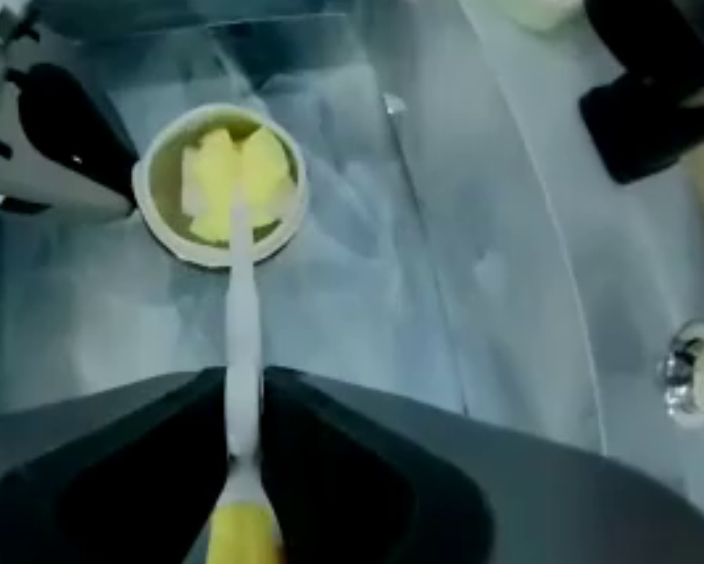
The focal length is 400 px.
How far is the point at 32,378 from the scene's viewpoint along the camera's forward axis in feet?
0.720

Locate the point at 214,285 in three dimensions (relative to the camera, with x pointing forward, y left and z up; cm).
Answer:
(25.8, 9.0, -0.5)

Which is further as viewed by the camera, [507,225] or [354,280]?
[354,280]

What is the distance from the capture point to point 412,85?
0.254 metres

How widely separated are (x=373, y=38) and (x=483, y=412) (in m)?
0.287

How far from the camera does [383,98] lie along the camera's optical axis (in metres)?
0.307

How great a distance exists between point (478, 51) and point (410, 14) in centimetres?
7.6

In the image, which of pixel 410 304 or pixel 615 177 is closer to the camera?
pixel 615 177

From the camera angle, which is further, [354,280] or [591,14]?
[354,280]

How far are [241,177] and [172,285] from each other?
9.7 centimetres

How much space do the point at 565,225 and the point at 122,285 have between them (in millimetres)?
257

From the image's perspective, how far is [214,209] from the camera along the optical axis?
0.201 m

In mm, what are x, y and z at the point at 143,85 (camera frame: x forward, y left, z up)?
(254, 161, 150)

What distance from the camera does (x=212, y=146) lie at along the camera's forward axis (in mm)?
200

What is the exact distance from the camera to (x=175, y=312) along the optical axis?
25.0 cm

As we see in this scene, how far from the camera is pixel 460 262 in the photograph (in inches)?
10.26

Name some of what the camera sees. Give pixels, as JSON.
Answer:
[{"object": "brush", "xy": [241, 301]}]

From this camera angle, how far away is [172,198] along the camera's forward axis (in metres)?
0.199
